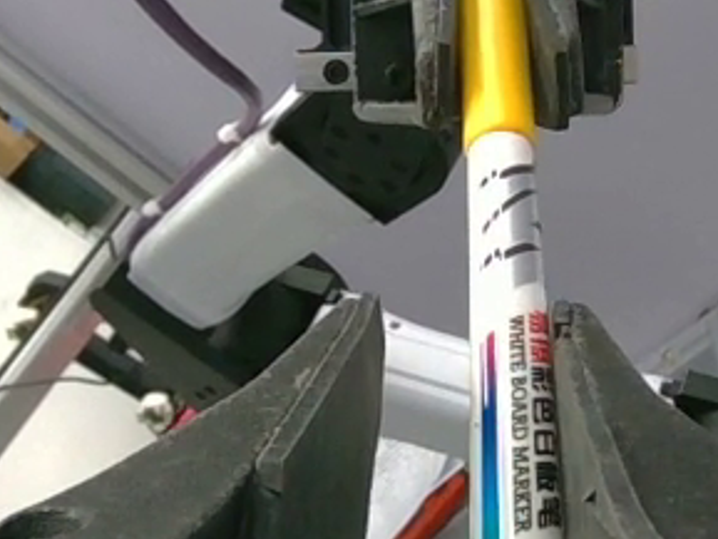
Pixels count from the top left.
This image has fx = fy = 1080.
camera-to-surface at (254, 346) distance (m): 0.583
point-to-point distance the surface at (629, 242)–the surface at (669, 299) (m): 0.063
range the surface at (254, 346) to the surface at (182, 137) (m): 0.267
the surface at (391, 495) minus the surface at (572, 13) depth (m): 0.837
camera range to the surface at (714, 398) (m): 0.501
